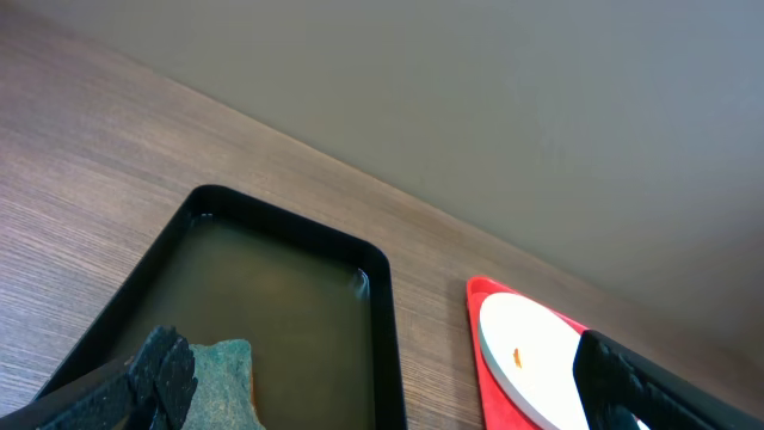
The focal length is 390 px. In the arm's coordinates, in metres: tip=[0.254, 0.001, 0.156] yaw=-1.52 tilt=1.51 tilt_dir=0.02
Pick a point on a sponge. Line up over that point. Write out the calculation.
Sponge: at (221, 376)
Going straight down, the gripper lands: below the image
Offset right in the image ≈ -0.028 m
Offset up in the image ≈ 0.076 m
Image right, in the arm's axes = (cos(yaw), sin(yaw)) = (cos(-1.52), sin(-1.52)) = (0.051, -0.999)
Image up, in the arm's axes = (-sin(yaw), cos(yaw)) = (0.999, 0.051)
Move = offset right × image right + offset up × image up = -0.028 × (0.051, -0.999) + 0.076 × (0.999, 0.051) = (0.074, 0.032) m
Goal = tip + move = (0.254, 0.001) + (0.074, 0.032) = (0.328, 0.033) m
Length of the move = √(0.074² + 0.032²) = 0.081 m
Lined up before moving (within 0.02 m)? 0.081 ≥ 0.02, so no
